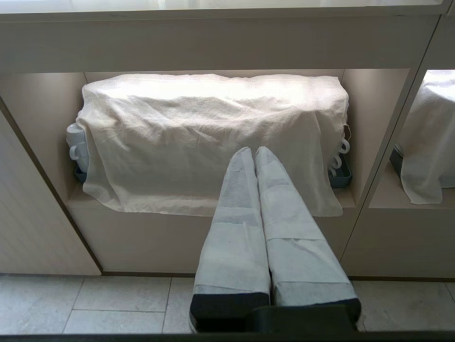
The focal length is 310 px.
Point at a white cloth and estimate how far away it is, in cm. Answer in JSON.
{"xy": [168, 124], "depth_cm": 83.0}
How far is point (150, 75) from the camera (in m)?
0.922
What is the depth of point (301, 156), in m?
0.801
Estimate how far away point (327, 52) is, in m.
0.542
